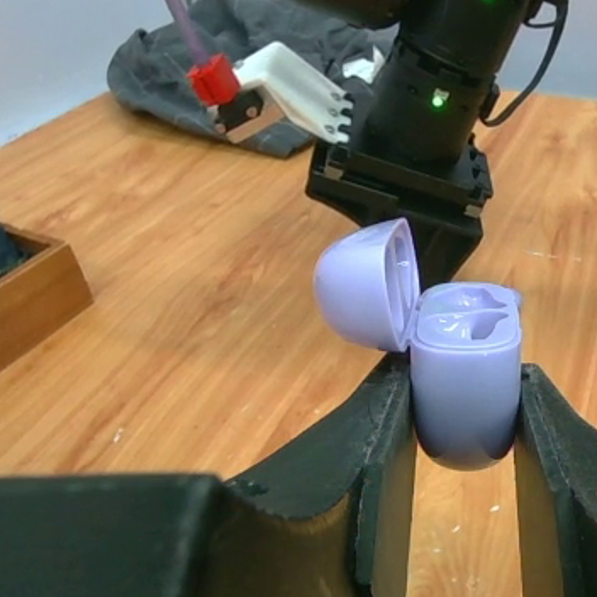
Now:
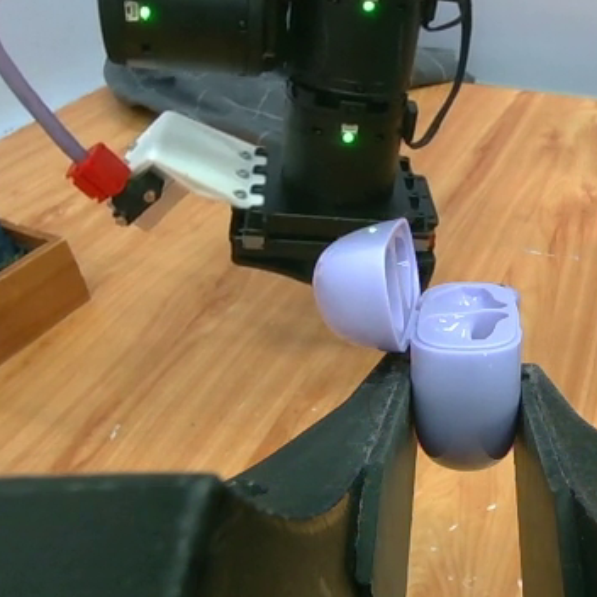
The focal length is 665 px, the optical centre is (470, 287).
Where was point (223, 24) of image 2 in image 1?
moved
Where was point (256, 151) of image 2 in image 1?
moved
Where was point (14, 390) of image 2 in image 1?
[18, 394]
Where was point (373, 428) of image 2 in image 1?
on the gripper
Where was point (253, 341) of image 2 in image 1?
[256, 344]
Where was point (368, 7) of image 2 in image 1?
moved
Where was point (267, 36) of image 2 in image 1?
moved
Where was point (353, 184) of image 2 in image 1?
moved
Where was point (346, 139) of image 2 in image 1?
moved
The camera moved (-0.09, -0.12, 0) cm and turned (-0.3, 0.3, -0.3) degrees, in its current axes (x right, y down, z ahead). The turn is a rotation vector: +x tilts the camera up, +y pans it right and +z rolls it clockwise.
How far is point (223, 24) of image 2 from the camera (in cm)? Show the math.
Same point in image 1: it moved, so can't triangulate
Depth by eye: about 25.2 cm
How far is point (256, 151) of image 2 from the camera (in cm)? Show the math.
Same point in image 1: it moved, so can't triangulate
Depth by eye: about 32.9 cm
